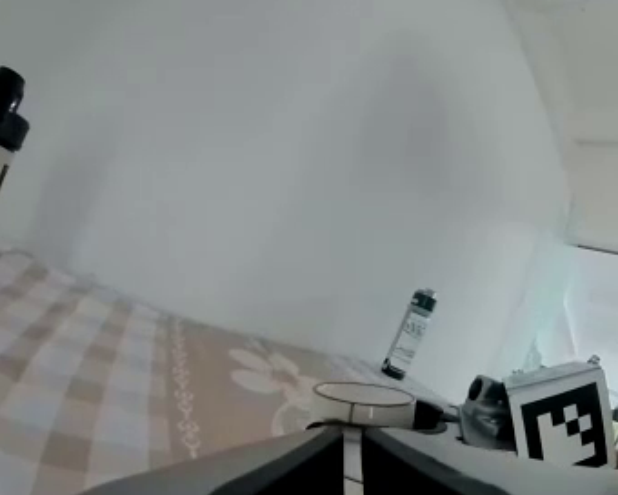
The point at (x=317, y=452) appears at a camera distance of 75 mm.
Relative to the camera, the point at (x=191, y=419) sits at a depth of 220 mm.
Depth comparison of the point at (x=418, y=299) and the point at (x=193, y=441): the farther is the point at (x=418, y=299).
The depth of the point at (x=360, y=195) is 649 mm.
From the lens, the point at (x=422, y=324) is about 666 mm away.
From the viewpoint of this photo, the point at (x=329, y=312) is 647 mm away.
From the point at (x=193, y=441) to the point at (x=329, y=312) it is 480 mm.
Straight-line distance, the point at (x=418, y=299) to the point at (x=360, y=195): 312 mm.
